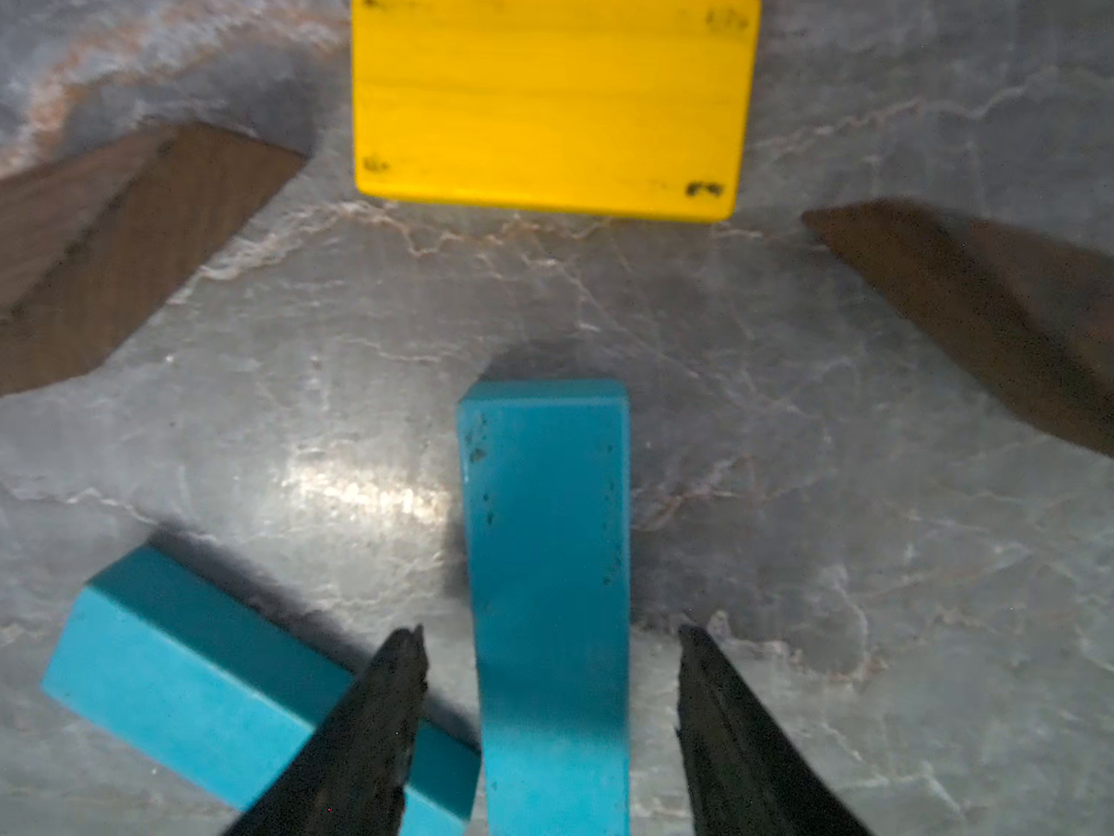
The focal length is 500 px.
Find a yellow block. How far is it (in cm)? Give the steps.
Location: (552, 98)
Edges: (354, 86), (746, 107)
Span in pixels = sqrt((746 - 354)^2 + (107 - 86)^2) = 393 px
Actual span ≈ 5.8 cm
Distance = focal length * actual span / span in pixels = 500 * 5.8 / 393 = 7.4 cm
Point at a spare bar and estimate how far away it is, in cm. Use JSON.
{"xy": [196, 654], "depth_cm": 9.9}
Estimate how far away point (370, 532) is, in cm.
10.7
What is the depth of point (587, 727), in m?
0.094
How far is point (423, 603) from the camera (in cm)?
11.0
